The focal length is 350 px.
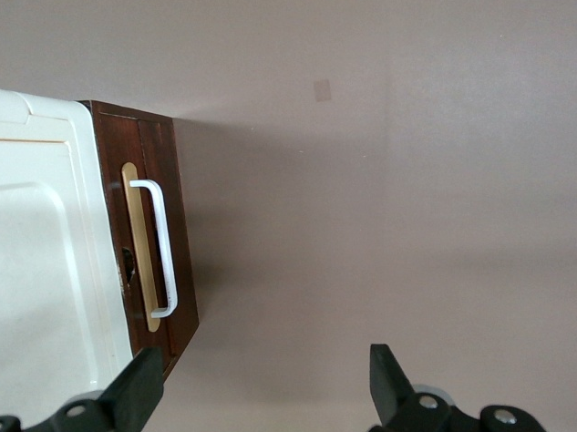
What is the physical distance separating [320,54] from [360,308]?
404 mm

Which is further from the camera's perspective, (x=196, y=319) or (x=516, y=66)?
(x=196, y=319)

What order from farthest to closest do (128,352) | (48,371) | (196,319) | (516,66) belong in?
(196,319) → (516,66) → (128,352) → (48,371)

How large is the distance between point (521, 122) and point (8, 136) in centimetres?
60.7

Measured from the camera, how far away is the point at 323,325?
602 mm

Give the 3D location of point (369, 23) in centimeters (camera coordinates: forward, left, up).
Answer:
(49.7, -11.4, 27.1)

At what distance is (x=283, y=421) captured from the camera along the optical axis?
0.65 meters

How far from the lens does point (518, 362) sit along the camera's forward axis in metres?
0.60

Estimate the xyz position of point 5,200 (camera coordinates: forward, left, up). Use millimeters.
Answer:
(247, 199, 11)

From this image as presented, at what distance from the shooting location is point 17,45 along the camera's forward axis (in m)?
0.53

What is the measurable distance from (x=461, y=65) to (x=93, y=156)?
490 mm

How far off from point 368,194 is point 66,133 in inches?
15.81

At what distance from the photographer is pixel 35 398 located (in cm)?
26.0

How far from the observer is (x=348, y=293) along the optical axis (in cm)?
58.7

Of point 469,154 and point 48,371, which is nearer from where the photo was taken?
point 48,371

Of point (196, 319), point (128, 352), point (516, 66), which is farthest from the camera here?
point (196, 319)

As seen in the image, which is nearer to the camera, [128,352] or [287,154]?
[128,352]

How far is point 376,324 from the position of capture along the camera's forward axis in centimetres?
59.6

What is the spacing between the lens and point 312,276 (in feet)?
1.91

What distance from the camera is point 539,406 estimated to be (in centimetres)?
61.4

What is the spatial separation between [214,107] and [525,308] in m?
0.59

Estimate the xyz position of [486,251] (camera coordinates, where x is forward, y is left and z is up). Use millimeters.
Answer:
(559, -316, -56)

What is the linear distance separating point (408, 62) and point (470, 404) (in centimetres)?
58.8
